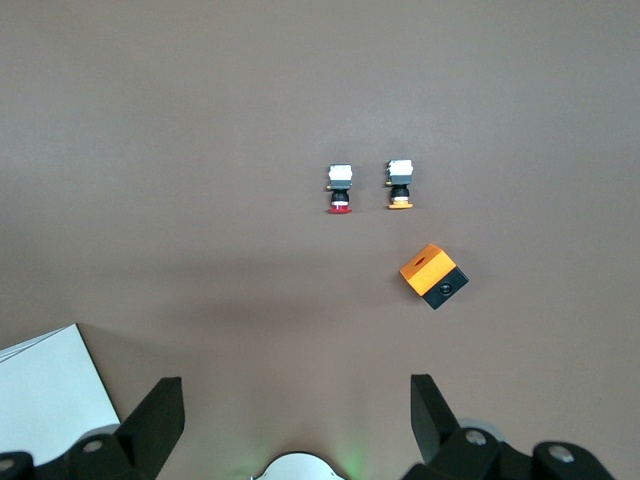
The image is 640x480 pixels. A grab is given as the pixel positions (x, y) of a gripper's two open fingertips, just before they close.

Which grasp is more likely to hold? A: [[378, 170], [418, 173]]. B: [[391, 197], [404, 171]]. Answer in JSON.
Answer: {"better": "A", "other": "too_narrow"}

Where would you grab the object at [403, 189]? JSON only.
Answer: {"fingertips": [[382, 184], [414, 183]]}

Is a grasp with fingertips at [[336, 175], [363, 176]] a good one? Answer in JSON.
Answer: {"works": false, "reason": "finger_hits_object"}

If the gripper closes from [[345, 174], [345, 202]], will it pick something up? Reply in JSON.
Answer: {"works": false, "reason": "too_narrow"}

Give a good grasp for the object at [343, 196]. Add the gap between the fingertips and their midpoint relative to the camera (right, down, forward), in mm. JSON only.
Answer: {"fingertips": [[324, 189], [356, 188]], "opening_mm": 51, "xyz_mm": [30, -86, 639]}

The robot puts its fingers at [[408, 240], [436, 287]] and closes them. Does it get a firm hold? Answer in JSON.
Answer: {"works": false, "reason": "finger_hits_object"}

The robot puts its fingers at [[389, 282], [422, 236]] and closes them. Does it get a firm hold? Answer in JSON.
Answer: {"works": false, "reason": "slips"}

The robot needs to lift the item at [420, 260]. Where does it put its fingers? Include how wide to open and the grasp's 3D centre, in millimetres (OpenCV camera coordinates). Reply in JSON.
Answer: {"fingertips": [[412, 295], [454, 257]], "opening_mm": 90, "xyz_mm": [177, 56, 617]}

